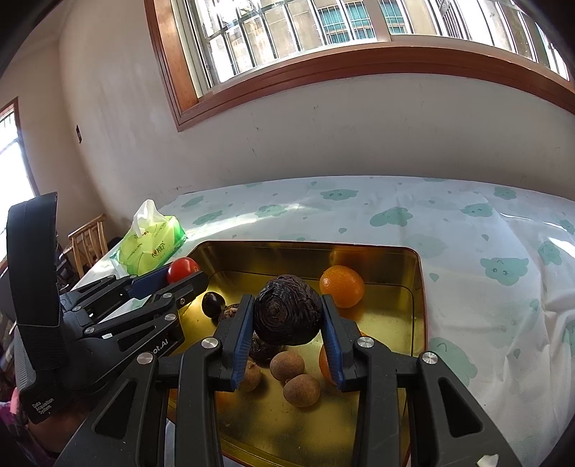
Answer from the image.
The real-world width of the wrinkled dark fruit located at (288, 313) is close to 1.4 in.
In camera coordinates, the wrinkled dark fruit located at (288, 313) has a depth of 4.0 in.
